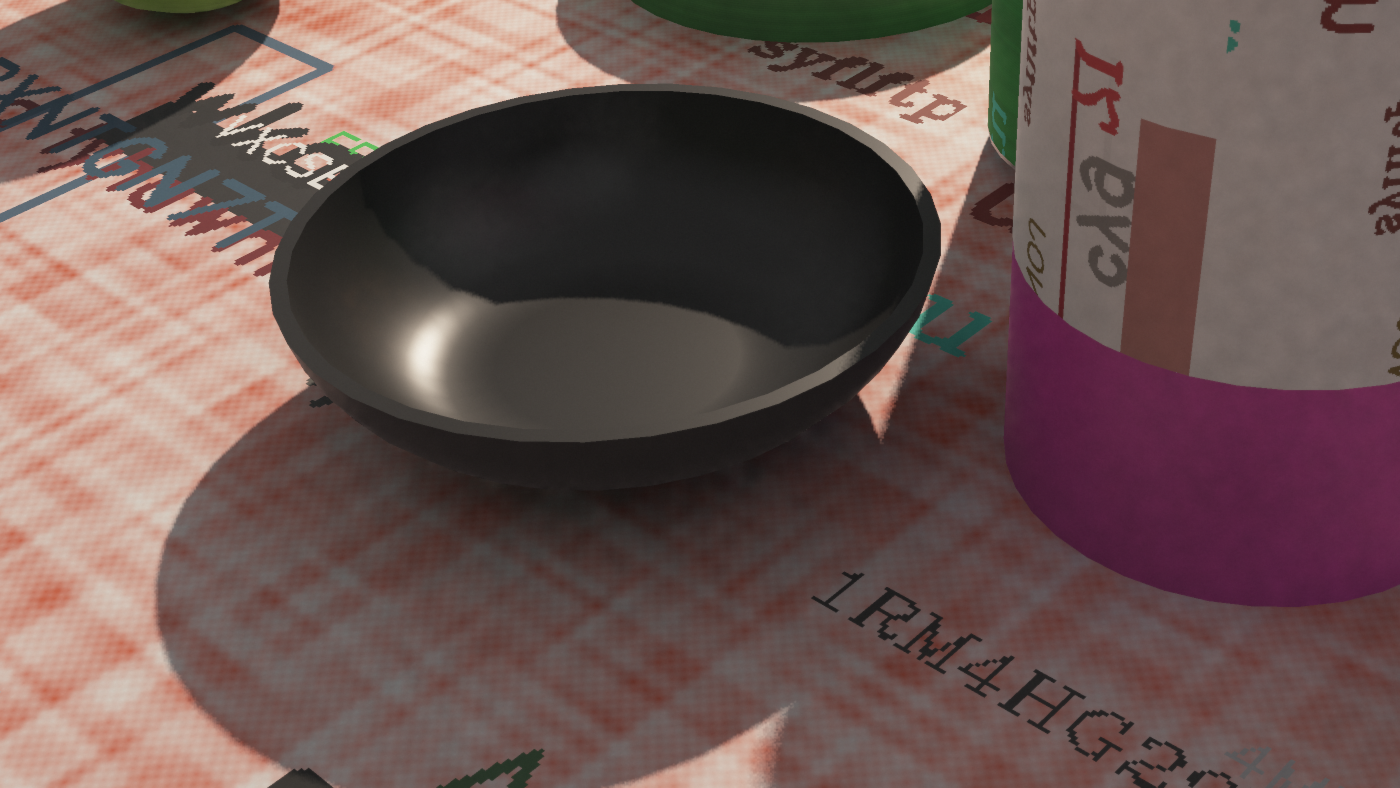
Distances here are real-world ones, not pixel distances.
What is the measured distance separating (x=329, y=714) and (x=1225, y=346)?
0.14 metres

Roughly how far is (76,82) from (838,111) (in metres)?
0.18

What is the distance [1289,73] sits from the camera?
0.23 m

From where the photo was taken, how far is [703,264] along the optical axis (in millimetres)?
359

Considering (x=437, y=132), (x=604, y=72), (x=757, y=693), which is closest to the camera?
(x=757, y=693)

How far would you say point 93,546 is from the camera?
0.31m

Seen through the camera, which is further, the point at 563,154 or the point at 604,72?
the point at 604,72

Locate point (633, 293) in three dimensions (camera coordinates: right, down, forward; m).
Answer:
(-0.012, -0.019, 0.354)

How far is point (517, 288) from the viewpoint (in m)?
0.36

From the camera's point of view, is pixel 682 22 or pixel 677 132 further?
pixel 682 22

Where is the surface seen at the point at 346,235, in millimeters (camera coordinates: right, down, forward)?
(-64, -29, 343)

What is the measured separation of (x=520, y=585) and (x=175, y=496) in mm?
66

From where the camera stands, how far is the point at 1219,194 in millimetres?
245

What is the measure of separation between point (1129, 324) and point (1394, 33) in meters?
0.06

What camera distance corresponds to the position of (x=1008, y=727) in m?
0.27

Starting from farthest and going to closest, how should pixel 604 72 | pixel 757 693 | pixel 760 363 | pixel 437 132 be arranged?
1. pixel 604 72
2. pixel 437 132
3. pixel 760 363
4. pixel 757 693

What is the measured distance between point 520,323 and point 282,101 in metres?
0.12

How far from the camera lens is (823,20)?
440 millimetres

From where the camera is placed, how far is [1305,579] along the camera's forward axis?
0.28m

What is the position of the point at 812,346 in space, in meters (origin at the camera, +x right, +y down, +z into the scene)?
(0.020, -0.008, 0.333)

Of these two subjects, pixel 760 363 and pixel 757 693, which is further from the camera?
pixel 760 363

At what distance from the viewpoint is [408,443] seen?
290 mm

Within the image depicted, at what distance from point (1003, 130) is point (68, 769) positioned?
216 millimetres
